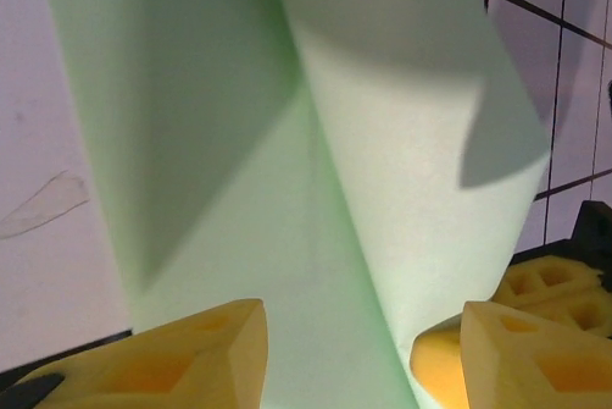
measured depth of the paper seen at x=272, y=158: 12.2 cm
tool-frame up/down offset to the paper seen at x=272, y=158: up 1.6 cm
end effector lateral offset to the paper seen at x=272, y=158: left 2.2 cm
